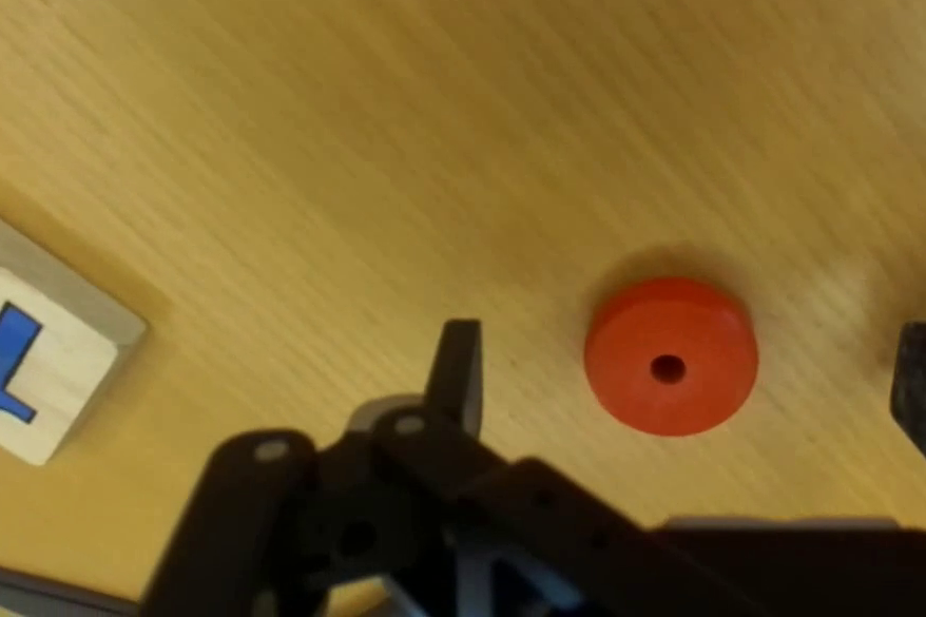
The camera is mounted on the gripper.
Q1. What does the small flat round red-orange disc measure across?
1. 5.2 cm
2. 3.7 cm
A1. 2

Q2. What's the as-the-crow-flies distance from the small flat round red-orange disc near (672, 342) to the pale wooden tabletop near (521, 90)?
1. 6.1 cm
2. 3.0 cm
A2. 1

